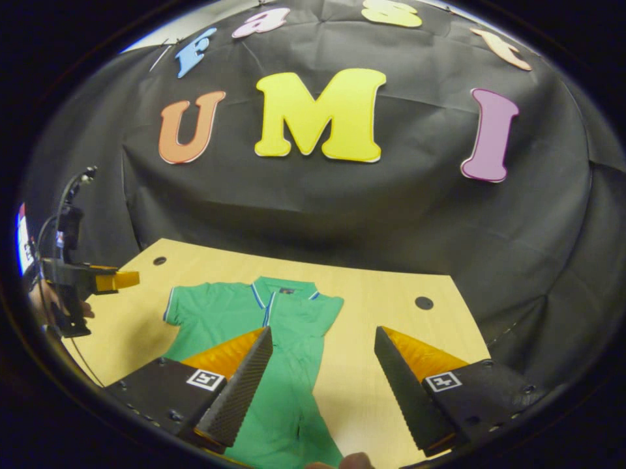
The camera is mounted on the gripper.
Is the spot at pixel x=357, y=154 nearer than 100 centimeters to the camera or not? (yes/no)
yes
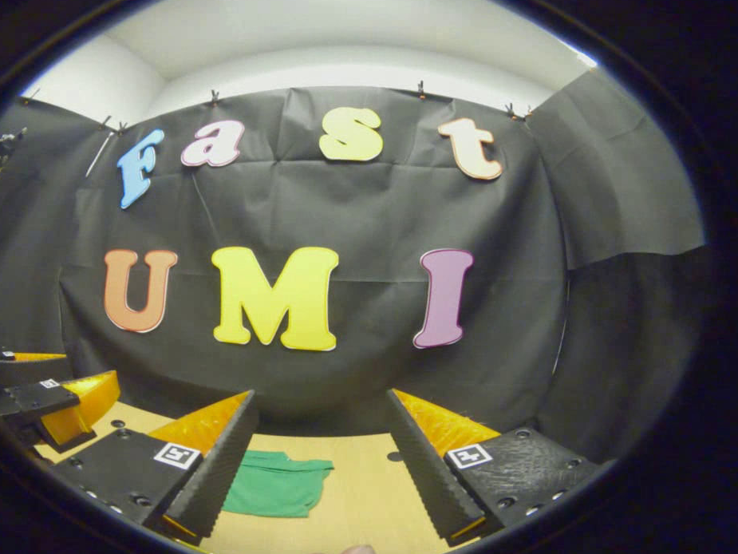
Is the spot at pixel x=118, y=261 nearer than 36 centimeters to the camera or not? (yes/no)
no
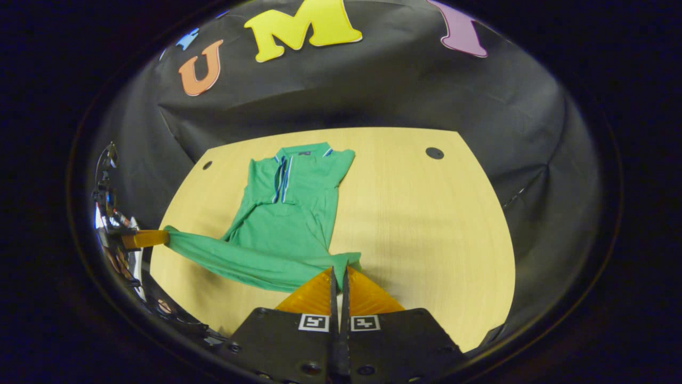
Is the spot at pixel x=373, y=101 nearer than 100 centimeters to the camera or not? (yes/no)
yes
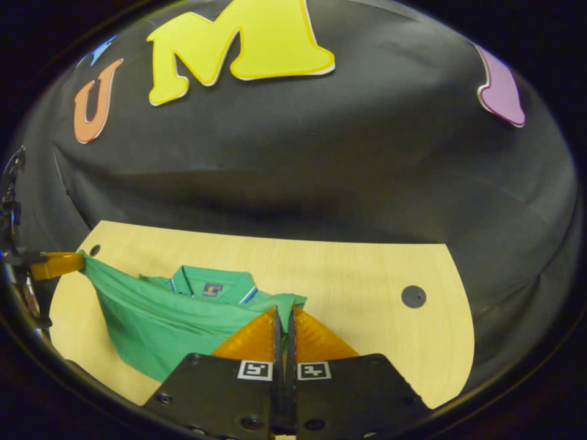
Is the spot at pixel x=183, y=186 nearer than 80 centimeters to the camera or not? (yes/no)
yes
